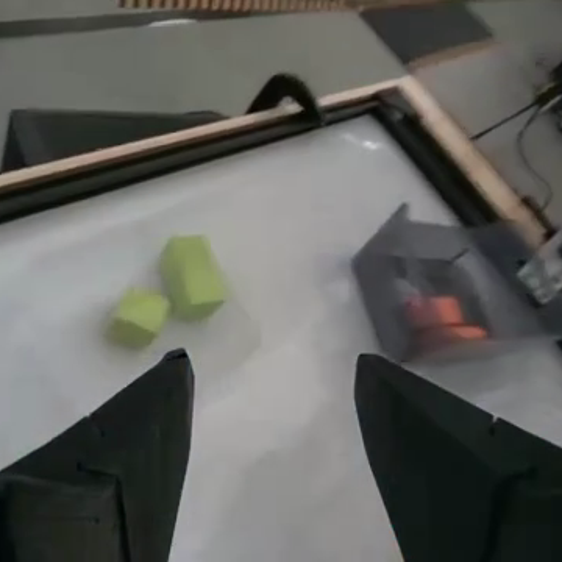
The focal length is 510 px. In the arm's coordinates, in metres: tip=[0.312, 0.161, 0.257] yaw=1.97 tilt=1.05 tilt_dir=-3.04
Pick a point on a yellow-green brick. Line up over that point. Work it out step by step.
Yellow-green brick: at (189, 267)
Going straight down, the gripper lands at: (53, 544)
Offset right in the picture ~ 0.056 m
Offset up in the picture ~ 0.189 m
Picture right, in the arm's axes = (cos(yaw), sin(yaw)) = (cos(1.97), sin(1.97)) = (-0.389, 0.921)
Picture up, in the arm's axes = (-sin(yaw), cos(yaw)) = (-0.921, -0.389)
Move = offset right * picture right + offset up * picture up = 0.056 * (-0.389, 0.921) + 0.189 * (-0.921, -0.389) = (-0.196, -0.022) m
Goal = tip + move = (0.312, 0.161) + (-0.196, -0.022) = (0.116, 0.139) m
Distance to move = sqrt((-0.196)**2 + (-0.022)**2) = 0.197 m
Lined up before the move (within 0.02 m)? 0.197 >= 0.02, so no
